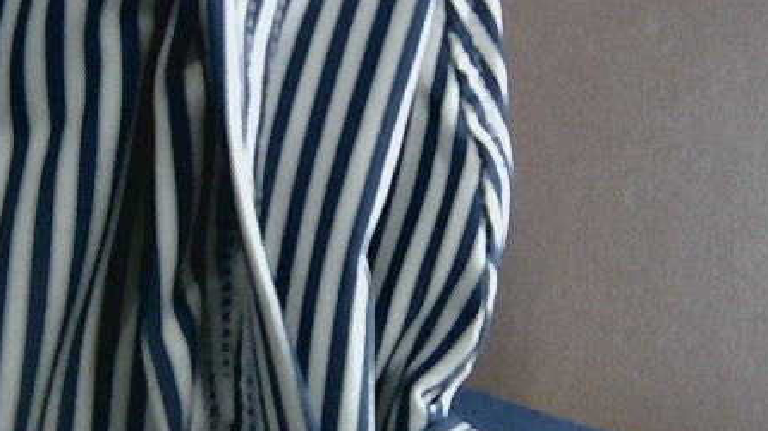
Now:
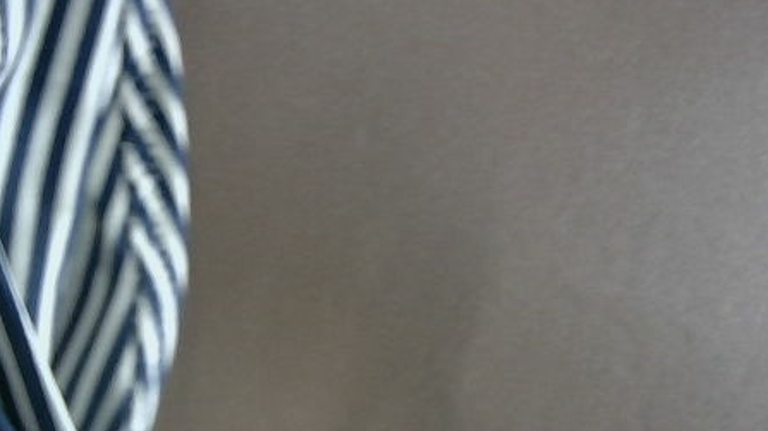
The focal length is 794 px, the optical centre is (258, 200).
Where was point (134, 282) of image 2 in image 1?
[478, 164]
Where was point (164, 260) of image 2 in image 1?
[498, 145]
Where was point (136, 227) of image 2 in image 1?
[475, 111]
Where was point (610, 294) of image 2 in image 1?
out of view
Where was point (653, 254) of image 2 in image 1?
out of view
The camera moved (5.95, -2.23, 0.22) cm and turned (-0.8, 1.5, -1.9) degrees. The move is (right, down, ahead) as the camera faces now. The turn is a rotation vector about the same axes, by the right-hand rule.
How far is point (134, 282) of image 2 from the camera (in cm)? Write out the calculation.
In image 1: (478, 164)
Lens distortion: small
Without the rotation = (478, 164) rotated by (0.8, -1.5, 1.9) degrees = (457, 160)
Disparity in x = 457 − 134 = 323 px
Pixels from centre = 457 − 258 = 199 px
Depth = (focal length × move right − pixels from centre × move ahead) ÷ disparity = (794 × 5.95 − 199 × 0.22) ÷ 323 = (4724.3 − 43.78) ÷ 323 = 4680.52 ÷ 323 = 14.5 cm
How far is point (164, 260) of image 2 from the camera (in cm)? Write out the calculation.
In image 1: (498, 145)
Lens distortion: small
Without the rotation = (498, 145) rotated by (0.8, -1.5, 1.9) degrees = (478, 142)
Disparity in x = 478 − 164 = 314 px
Pixels from centre = 478 − 258 = 220 px
Depth = (focal length × move right − pixels from centre × move ahead) ÷ disparity = (794 × 5.95 − 220 × 0.22) ÷ 314 = (4724.3 − 48.4) ÷ 314 = 4675.9 ÷ 314 = 14.9 cm
